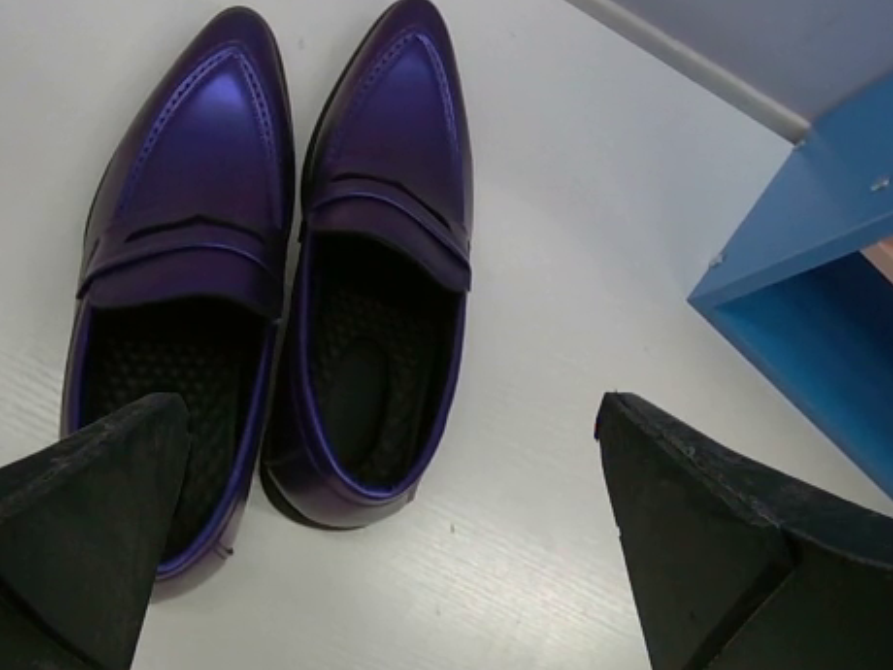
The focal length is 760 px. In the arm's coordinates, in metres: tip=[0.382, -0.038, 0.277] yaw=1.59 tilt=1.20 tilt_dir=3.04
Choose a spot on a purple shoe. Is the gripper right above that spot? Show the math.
Purple shoe: pixel (189, 222)
Going straight down, the gripper lands at: (257, 500)
Gap right in the picture: about -0.044 m
Gap up in the picture: about 0.113 m
Picture right, in the arm's axes = (cos(yaw), sin(yaw)) = (cos(1.59), sin(1.59)) = (-0.019, 1.000)
Picture up, in the arm's axes = (-sin(yaw), cos(yaw)) = (-1.000, -0.019)
Move = gap right * picture right + gap up * picture up = -0.044 * (-0.019, 1.000) + 0.113 * (-1.000, -0.019) = (-0.112, -0.046) m
Target = tip + move = (0.382, -0.038) + (-0.112, -0.046) = (0.270, -0.084) m
Distance to move = sqrt((-0.112)^2 + (-0.046)^2) = 0.121 m
Lined up (within 0.02 m)? 0.121 >= 0.02, so no
